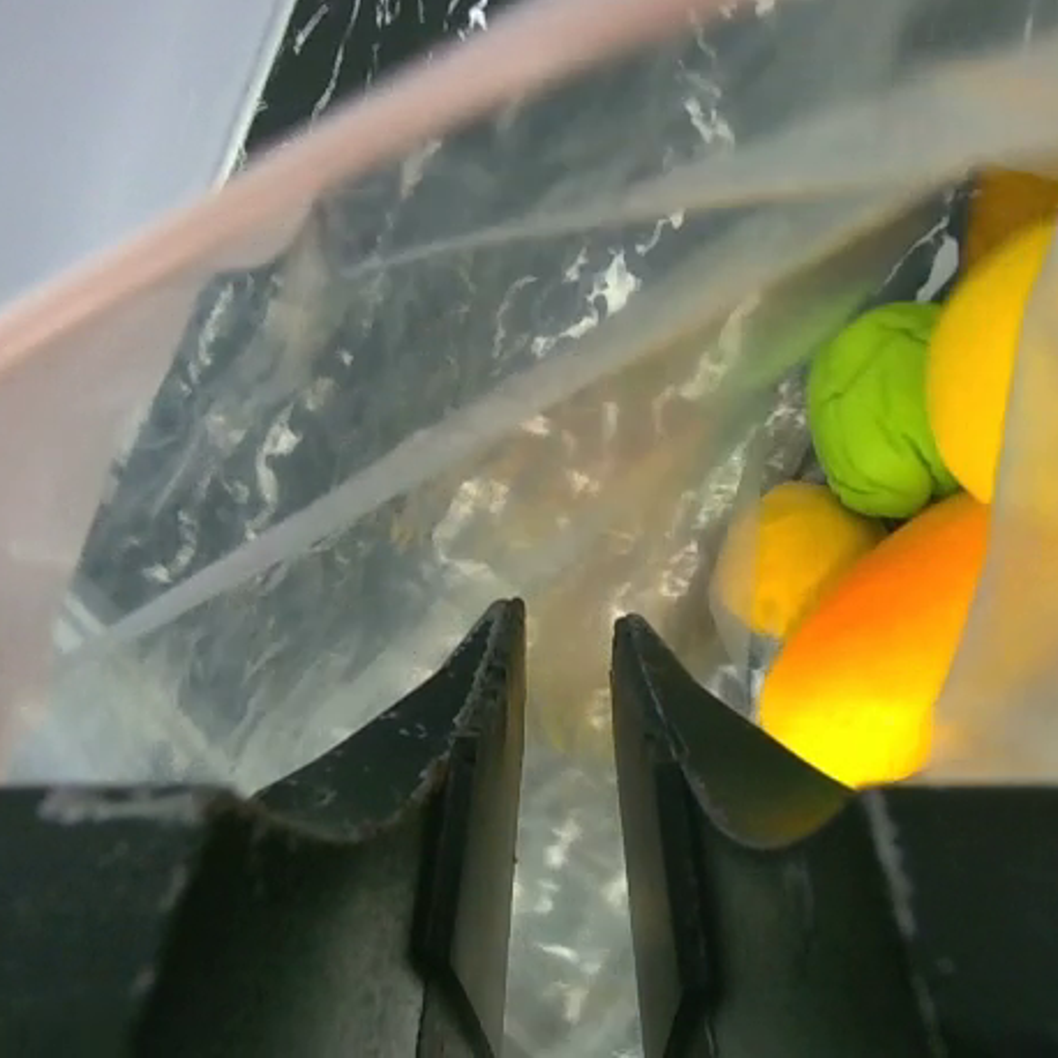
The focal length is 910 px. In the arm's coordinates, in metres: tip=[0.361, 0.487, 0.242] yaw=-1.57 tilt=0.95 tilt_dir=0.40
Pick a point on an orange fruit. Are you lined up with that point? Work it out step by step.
Orange fruit: at (851, 689)
Where the gripper would land if lowered vertically: (812, 561)
Offset right in the picture ≈ 0.021 m
Offset up in the picture ≈ -0.033 m
Picture right, in the arm's axes = (cos(yaw), sin(yaw)) = (cos(-1.57), sin(-1.57)) = (0.001, -1.000)
Picture up, in the arm's axes = (-sin(yaw), cos(yaw)) = (1.000, 0.001)
Move = offset right × picture right + offset up × picture up = 0.021 × (0.001, -1.000) + (-0.033) × (1.000, 0.001) = (-0.033, -0.021) m
Goal = tip + move = (0.361, 0.487) + (-0.033, -0.021) = (0.328, 0.466) m
Length of the move = √((-0.033)² + (-0.021)²) = 0.039 m
Lined up (within 0.02 m)? 0.039 ≥ 0.02, so no
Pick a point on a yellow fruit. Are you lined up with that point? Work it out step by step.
Yellow fruit: at (973, 340)
Where the gripper would land if lowered vertically: (812, 561)
Offset right in the picture ≈ 0.053 m
Offset up in the picture ≈ 0.062 m
Picture right, in the arm's axes = (cos(yaw), sin(yaw)) = (cos(-1.57), sin(-1.57)) = (0.001, -1.000)
Picture up, in the arm's axes = (-sin(yaw), cos(yaw)) = (1.000, 0.001)
Move = offset right × picture right + offset up × picture up = 0.053 × (0.001, -1.000) + 0.062 × (1.000, 0.001) = (0.062, -0.053) m
Goal = tip + move = (0.361, 0.487) + (0.062, -0.053) = (0.423, 0.434) m
Length of the move = √(0.062² + (-0.053)²) = 0.082 m
Lined up (within 0.02 m)? 0.082 ≥ 0.02, so no
